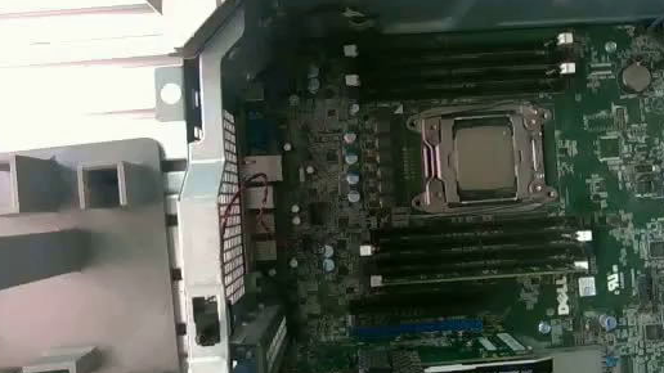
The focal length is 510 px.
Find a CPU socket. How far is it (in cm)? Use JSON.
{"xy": [483, 163], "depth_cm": 35.2}
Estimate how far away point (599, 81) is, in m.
0.362
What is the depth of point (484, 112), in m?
0.357
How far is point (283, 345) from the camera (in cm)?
31.9
